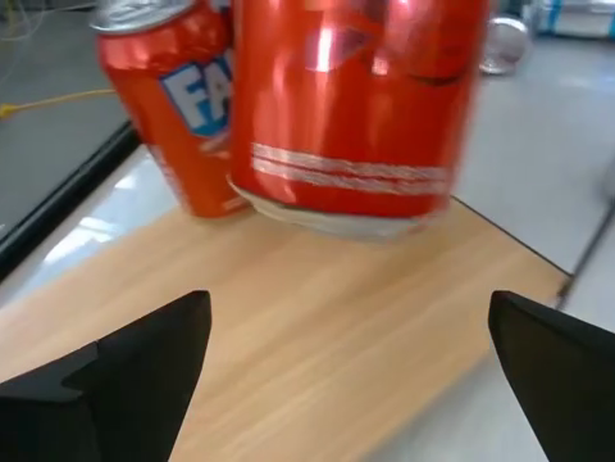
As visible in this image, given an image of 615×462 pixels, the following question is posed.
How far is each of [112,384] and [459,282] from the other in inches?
6.80

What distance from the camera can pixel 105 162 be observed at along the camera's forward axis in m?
0.400

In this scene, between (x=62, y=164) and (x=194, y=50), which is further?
(x=62, y=164)

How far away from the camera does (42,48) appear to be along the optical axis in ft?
9.993

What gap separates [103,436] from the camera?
6.2 centimetres

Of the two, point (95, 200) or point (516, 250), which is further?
point (95, 200)

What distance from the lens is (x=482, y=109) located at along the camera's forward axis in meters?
0.363

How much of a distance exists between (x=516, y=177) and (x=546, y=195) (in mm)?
25

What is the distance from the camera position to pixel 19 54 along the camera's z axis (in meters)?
3.049

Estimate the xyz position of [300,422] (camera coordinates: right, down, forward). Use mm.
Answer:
(-3, 79, 170)

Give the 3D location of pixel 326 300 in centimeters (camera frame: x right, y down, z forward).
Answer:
(0.9, 3.5, 20.9)

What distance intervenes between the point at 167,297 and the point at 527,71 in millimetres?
376

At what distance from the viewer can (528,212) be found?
0.926 ft

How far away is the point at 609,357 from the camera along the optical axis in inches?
2.68

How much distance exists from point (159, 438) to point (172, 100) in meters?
0.160

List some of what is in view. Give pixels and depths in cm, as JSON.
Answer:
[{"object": "orange Fanta can", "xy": [172, 104], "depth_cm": 19.9}]

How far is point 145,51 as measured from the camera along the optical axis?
0.185 meters

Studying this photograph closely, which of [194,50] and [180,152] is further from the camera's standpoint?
[180,152]
